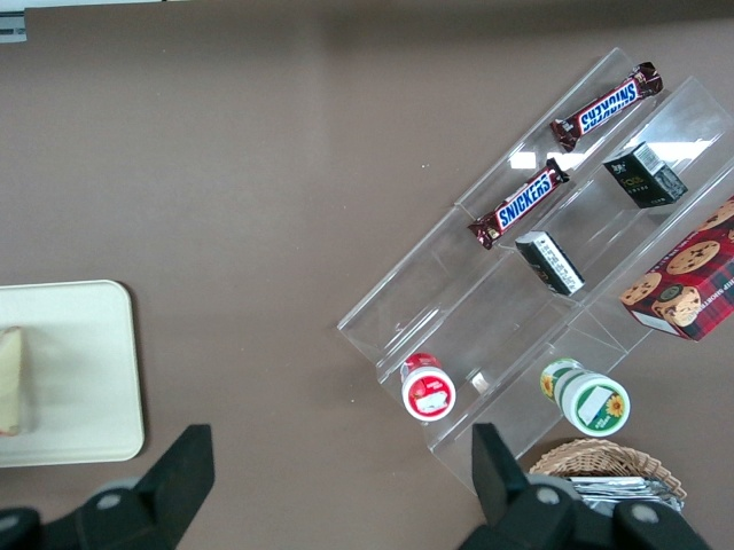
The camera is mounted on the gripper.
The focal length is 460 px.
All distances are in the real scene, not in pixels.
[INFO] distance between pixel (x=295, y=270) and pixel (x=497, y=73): 376 millimetres.
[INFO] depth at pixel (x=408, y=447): 640 millimetres.
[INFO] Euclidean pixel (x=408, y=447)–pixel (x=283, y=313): 257 millimetres.
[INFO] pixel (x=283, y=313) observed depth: 624 millimetres.
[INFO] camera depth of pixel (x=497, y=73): 605 millimetres.
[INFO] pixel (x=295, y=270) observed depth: 618 millimetres.
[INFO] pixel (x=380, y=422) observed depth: 635 millimetres.
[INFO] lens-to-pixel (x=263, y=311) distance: 623 millimetres.
